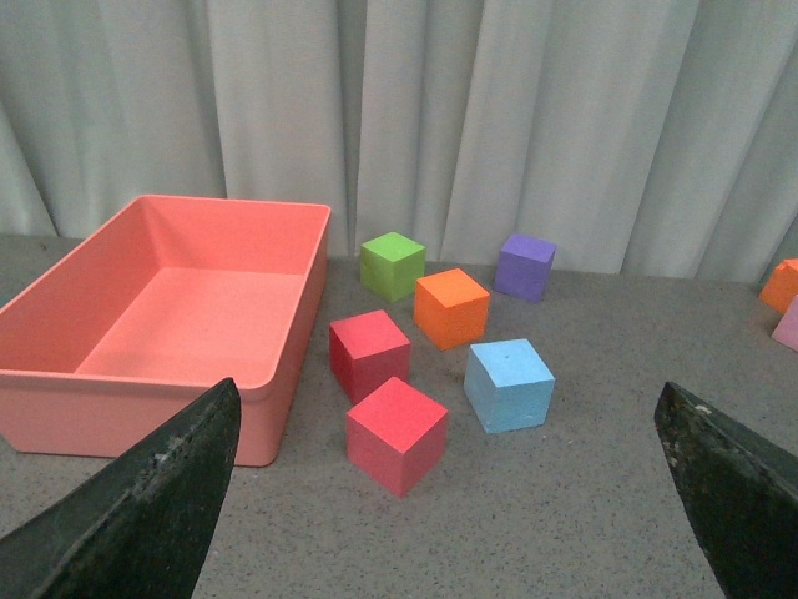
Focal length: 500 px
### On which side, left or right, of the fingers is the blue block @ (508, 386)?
right

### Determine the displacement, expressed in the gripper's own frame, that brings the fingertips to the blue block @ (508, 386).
right by 8.6 cm, then down by 20.9 cm, then forward by 26.1 cm

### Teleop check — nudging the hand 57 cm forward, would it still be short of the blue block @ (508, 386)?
nope

